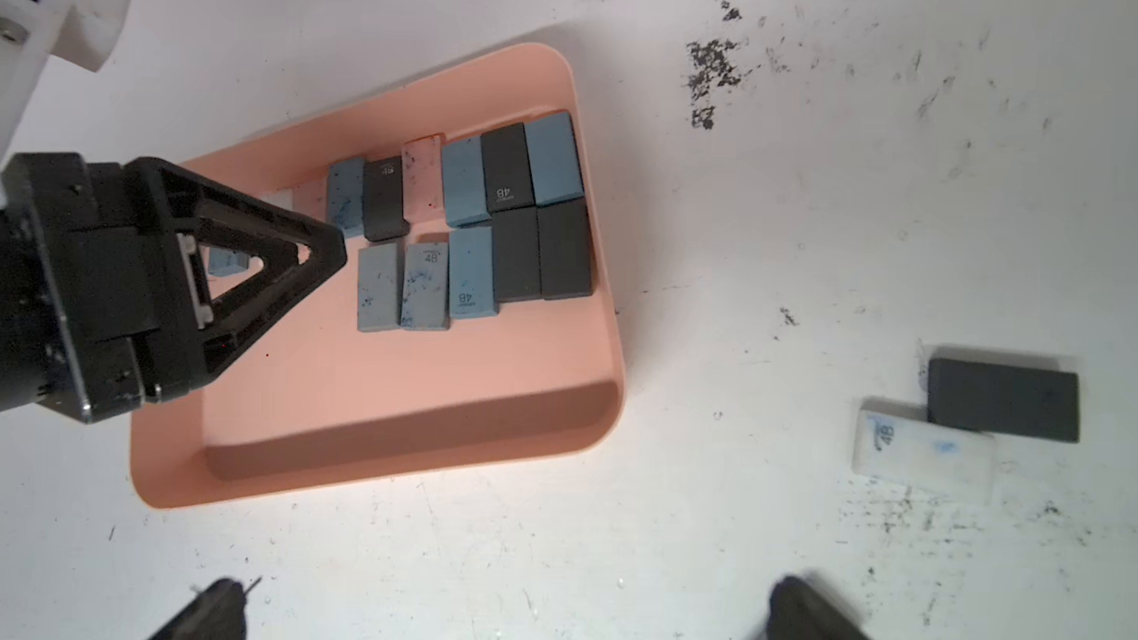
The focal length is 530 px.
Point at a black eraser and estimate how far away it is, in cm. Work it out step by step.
Location: (984, 397)
Edge pixels: (1000, 433), (1007, 366)
Span in the image = √((1007 - 1000)² + (433 - 366)²) = 67 px
Physical span ≈ 2.5 cm
Depth = focal length × physical span / span in the image = 530 × 2.5 / 67 = 19.8 cm
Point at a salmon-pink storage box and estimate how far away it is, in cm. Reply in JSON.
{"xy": [336, 403], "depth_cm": 30.1}
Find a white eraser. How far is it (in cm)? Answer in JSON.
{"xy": [911, 452], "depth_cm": 21.0}
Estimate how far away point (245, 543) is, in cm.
30.4
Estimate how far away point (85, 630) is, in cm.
32.5
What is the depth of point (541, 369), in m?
0.269
